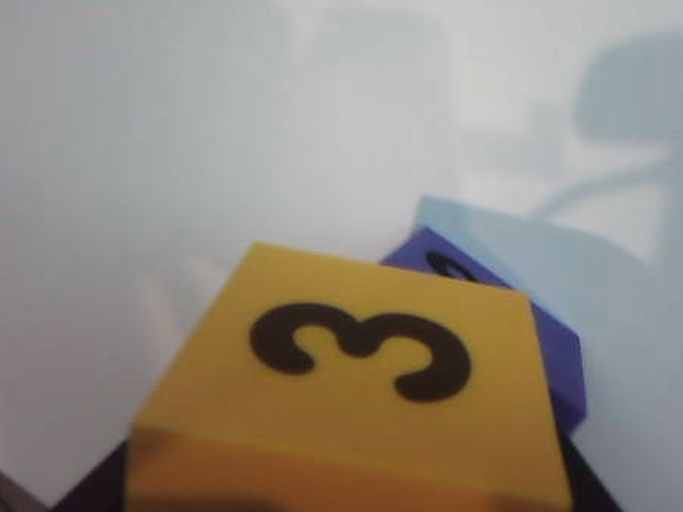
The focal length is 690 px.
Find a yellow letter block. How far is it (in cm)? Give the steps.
Position in the image: (345, 395)
Endpoints: (156, 387), (546, 387)
Apparent size = 546 - 156 = 390 px
Physical size ~ 5.1 cm
Depth = focal length * physical size / apparent size = 690 * 5.1 / 390 = 9.0 cm
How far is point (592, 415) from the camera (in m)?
0.180
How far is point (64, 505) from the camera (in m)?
0.077
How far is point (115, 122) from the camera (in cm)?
20.2
